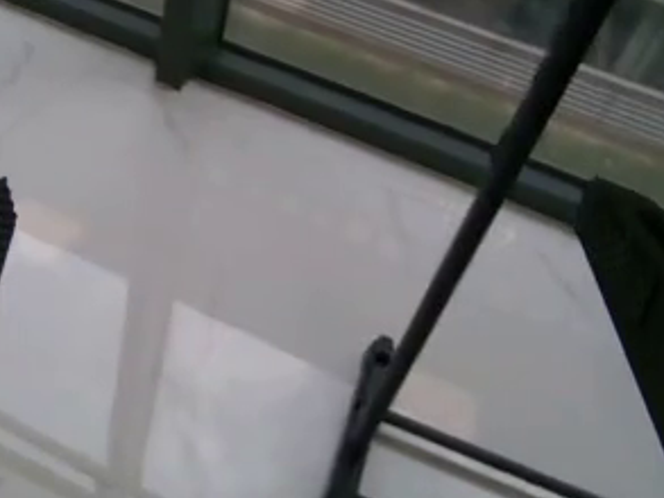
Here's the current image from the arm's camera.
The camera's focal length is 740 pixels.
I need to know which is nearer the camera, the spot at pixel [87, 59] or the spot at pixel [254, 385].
spot at pixel [254, 385]
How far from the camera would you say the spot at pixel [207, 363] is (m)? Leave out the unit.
1.068
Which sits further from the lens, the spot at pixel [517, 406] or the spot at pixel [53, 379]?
spot at pixel [517, 406]
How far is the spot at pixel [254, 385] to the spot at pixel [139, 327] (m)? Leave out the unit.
0.193
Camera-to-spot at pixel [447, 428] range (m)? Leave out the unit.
1.118
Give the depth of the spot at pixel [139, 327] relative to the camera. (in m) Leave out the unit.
1.081
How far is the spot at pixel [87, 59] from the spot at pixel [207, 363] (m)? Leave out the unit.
0.863
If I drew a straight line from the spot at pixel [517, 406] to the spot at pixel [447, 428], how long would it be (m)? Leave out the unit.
0.143
